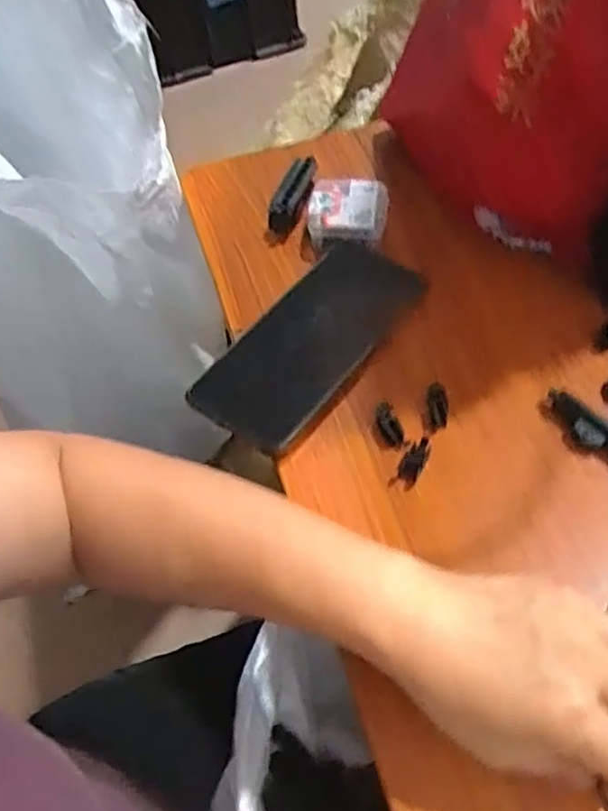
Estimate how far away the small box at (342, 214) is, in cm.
47.0
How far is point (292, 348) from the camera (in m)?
0.418
